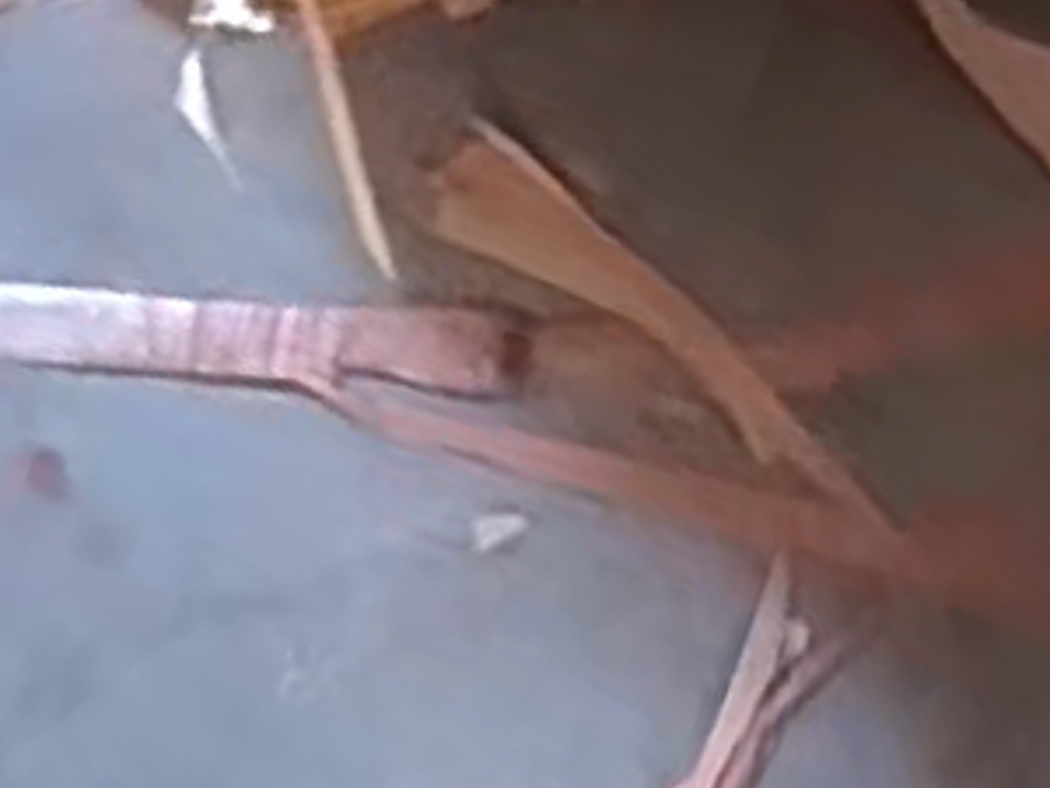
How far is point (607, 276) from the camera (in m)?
1.294
